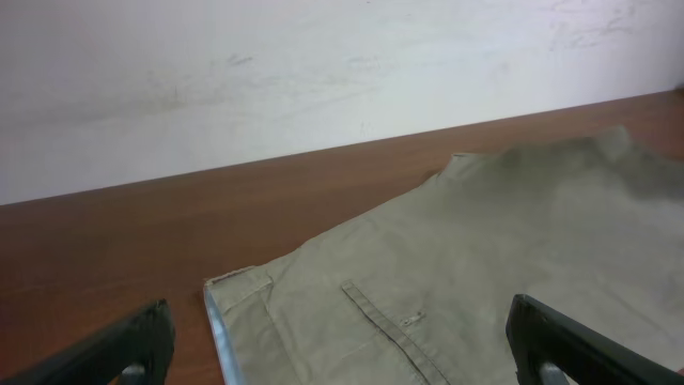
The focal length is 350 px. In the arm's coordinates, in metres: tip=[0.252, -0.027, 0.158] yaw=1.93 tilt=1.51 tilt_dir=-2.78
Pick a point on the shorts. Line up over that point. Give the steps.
Shorts: at (482, 266)
Going straight down, the gripper lands: below the picture
Offset right in the picture ≈ 0.119 m
Offset up in the picture ≈ 0.194 m
Picture right, in the arm's axes = (cos(yaw), sin(yaw)) = (cos(1.93), sin(1.93)) = (-0.352, 0.936)
Picture up, in the arm's axes = (-sin(yaw), cos(yaw)) = (-0.936, -0.352)
Move = offset right × picture right + offset up × picture up = 0.119 × (-0.352, 0.936) + 0.194 × (-0.936, -0.352) = (-0.223, 0.043) m
Goal = tip + move = (0.252, -0.027) + (-0.223, 0.043) = (0.029, 0.016) m
Distance to move = √((-0.223)² + 0.043²) = 0.227 m
Already lined up (within 0.02 m)? 0.227 ≥ 0.02, so no
